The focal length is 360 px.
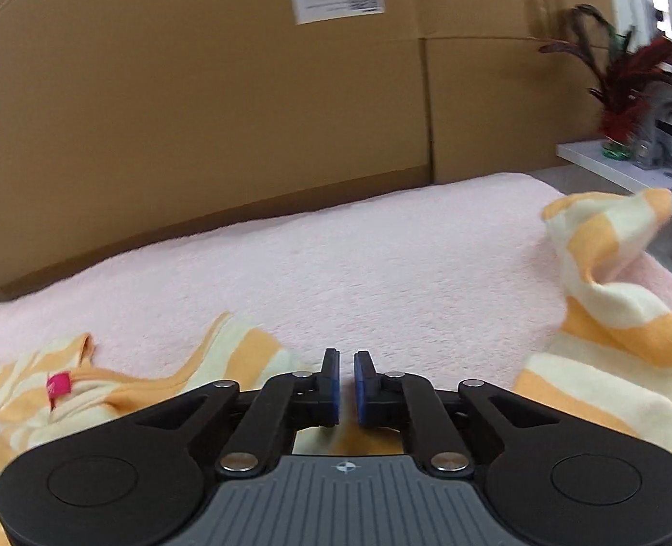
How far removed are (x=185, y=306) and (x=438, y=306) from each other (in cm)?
18.1

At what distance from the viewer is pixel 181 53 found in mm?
268

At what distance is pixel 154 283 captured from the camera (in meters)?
0.297

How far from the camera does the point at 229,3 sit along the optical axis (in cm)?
24.8

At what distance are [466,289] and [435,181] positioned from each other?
8.09 inches

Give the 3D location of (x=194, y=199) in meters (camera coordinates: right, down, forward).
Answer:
(-0.150, -0.077, 0.358)

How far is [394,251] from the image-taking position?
0.840 feet

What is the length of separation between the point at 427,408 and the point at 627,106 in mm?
411

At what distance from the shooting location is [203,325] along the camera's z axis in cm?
23.0

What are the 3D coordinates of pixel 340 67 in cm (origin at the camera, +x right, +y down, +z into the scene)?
(0.3, -19.1, 29.6)

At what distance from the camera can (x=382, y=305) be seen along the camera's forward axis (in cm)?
20.7

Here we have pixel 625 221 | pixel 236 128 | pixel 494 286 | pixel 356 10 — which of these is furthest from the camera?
pixel 236 128

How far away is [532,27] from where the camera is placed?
0.286 meters

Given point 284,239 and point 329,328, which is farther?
point 284,239

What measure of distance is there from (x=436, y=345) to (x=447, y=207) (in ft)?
0.539

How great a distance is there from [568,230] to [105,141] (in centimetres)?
41.0

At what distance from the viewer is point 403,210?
1.017 ft

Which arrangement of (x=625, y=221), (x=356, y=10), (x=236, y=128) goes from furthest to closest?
(x=236, y=128) → (x=356, y=10) → (x=625, y=221)

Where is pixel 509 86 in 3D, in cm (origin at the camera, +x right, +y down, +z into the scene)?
(18.8, -20.4, 32.3)

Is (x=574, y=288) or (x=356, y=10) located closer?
(x=574, y=288)

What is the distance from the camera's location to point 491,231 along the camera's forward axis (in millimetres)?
251

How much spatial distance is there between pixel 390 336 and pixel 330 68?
25.1 centimetres

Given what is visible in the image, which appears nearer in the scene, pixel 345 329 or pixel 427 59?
pixel 345 329
